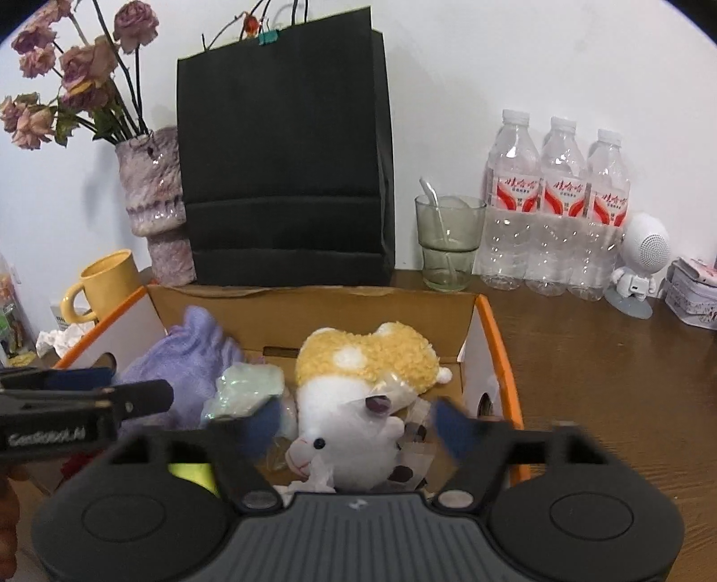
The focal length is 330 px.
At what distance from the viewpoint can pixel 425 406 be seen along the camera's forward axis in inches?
8.89

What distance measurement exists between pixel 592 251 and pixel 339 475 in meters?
0.40

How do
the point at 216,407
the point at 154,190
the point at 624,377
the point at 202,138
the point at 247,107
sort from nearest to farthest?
1. the point at 216,407
2. the point at 624,377
3. the point at 247,107
4. the point at 202,138
5. the point at 154,190

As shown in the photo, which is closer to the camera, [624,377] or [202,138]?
[624,377]

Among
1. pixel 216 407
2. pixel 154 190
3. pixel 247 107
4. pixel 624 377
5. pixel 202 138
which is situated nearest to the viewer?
pixel 216 407

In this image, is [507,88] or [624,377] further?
[507,88]

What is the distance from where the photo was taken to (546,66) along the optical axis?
10.55 inches

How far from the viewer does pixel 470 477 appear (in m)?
0.06

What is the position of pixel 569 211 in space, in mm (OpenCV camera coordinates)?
(247, -131, 320)

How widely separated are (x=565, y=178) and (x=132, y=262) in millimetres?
582

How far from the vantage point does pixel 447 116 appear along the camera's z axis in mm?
346

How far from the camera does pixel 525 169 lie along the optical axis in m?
0.32

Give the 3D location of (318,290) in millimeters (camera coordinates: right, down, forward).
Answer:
(-33, -27, 268)

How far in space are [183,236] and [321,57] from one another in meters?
0.32

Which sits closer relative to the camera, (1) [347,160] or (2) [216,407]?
(2) [216,407]

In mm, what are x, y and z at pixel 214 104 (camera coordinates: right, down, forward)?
(-166, -250, 294)

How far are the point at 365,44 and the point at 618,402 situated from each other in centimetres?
39.9

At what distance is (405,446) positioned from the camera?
0.19 metres

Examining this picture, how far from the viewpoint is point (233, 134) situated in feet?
1.02

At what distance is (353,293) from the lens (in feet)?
0.87

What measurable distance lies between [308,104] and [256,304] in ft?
0.67

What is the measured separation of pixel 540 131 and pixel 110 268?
593 millimetres

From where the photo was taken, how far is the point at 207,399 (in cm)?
21.7
